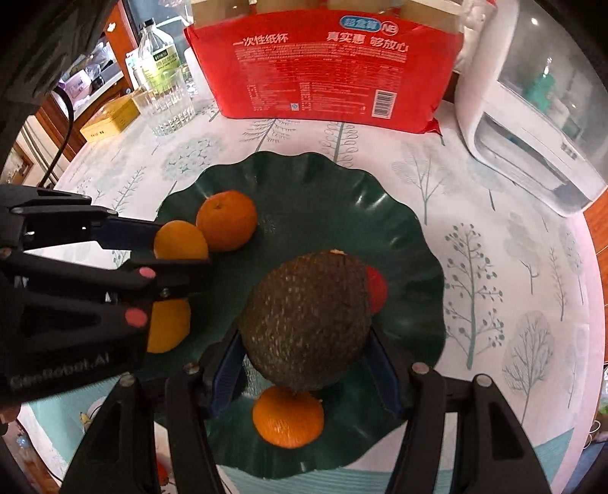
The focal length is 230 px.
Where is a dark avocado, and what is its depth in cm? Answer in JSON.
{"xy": [304, 321], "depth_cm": 8.5}
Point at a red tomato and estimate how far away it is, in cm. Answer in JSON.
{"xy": [376, 285], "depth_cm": 11.5}
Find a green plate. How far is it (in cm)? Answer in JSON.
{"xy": [313, 205], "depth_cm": 18.0}
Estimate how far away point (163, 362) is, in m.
0.136
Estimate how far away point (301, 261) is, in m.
0.100
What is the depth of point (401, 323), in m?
0.136
